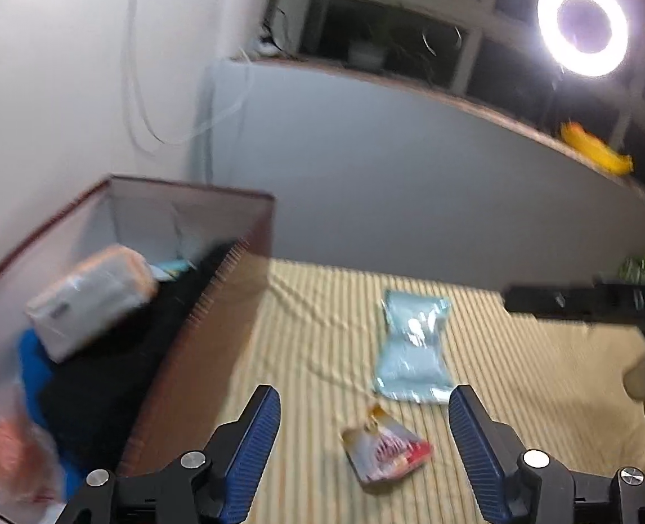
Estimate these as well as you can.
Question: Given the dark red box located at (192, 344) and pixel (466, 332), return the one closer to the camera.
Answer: The dark red box located at (192, 344).

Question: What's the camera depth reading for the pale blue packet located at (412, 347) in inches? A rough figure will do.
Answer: Approx. 11 inches.

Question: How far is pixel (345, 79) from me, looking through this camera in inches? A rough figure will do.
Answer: Approx. 22 inches.

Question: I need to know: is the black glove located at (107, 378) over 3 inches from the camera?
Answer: Yes.

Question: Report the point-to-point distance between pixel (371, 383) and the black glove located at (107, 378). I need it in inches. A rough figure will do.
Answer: Approx. 8 inches.

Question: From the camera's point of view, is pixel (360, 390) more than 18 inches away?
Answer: No.

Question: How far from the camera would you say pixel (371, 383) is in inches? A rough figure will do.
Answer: Approx. 10 inches.

